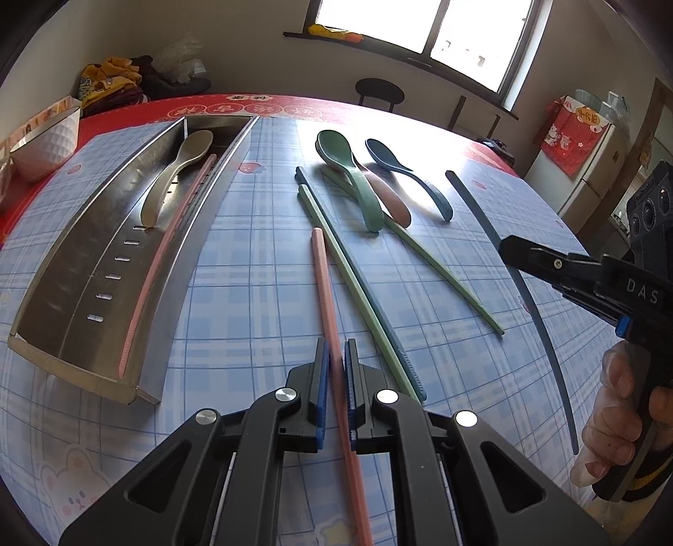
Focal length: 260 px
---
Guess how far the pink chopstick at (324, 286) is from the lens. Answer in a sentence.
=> The pink chopstick at (324, 286) appears at a camera distance of 15 centimeters.
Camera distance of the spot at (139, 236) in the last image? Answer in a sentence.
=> Along the camera's viewing axis, the spot at (139, 236) in the last image is 15 centimeters out.
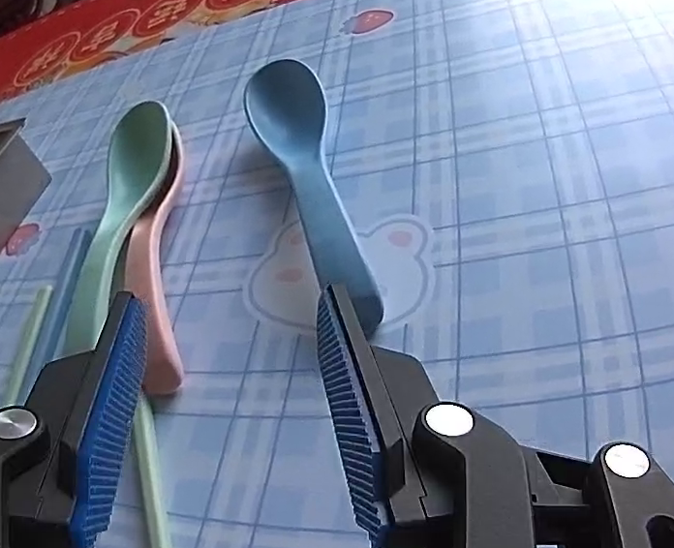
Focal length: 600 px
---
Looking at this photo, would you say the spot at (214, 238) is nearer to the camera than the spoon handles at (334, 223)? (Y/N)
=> N
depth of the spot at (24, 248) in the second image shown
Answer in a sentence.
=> The spot at (24, 248) in the second image shown is at a depth of 28 centimeters.
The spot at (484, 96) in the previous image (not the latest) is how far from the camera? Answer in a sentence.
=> The spot at (484, 96) in the previous image (not the latest) is at a depth of 111 centimeters.
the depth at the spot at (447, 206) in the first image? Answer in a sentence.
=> The camera's distance to the spot at (447, 206) in the first image comes out to 24 centimeters.
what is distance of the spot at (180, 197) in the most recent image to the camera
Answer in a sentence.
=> From the lens, the spot at (180, 197) in the most recent image is about 26 centimeters away.
